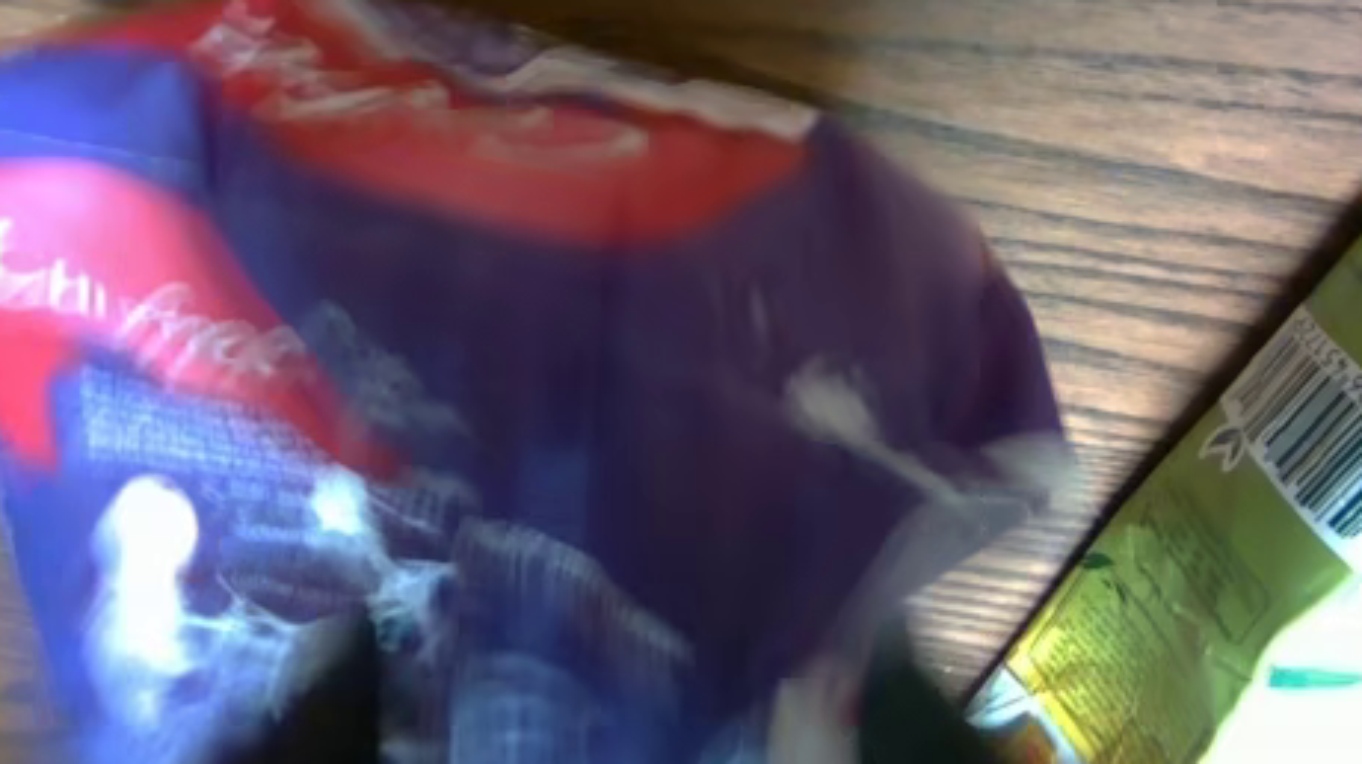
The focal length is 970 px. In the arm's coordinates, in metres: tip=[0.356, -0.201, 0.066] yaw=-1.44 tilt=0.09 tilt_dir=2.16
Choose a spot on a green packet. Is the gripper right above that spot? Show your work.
Green packet: pixel (1268, 682)
Spot straight below the gripper: (639, 300)
Offset right in the image: about 0.092 m
Offset up in the image: about -0.032 m
Image right, in the arm's axes = (cos(yaw), sin(yaw)) = (cos(-1.44), sin(-1.44)) = (0.130, -0.991)
Image up, in the arm's axes = (-sin(yaw), cos(yaw)) = (0.991, 0.130)
Move = offset right * image right + offset up * image up = 0.092 * (0.130, -0.991) + (-0.032) * (0.991, 0.130) = (-0.020, -0.095) m
Target = tip + move = (0.356, -0.201) + (-0.020, -0.095) = (0.336, -0.296) m
Length of the move = sqrt((-0.020)^2 + (-0.095)^2) = 0.097 m
Lined up (within 0.02 m)? 0.097 >= 0.02, so no
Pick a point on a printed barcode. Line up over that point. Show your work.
Printed barcode: pixel (1342, 445)
Spot straight below the gripper: (639, 300)
Offset right in the image: about 0.092 m
Offset up in the image: about 0.004 m
Image right, in the arm's axes = (cos(yaw), sin(yaw)) = (cos(-1.44), sin(-1.44)) = (0.130, -0.991)
Image up, in the arm's axes = (-sin(yaw), cos(yaw)) = (0.991, 0.130)
Move = offset right * image right + offset up * image up = 0.092 * (0.130, -0.991) + 0.004 * (0.991, 0.130) = (0.016, -0.091) m
Target = tip + move = (0.356, -0.201) + (0.016, -0.091) = (0.372, -0.292) m
Length of the move = sqrt(0.016^2 + (-0.091)^2) = 0.092 m
Lined up to begin with (within 0.02 m)? 0.092 >= 0.02, so no
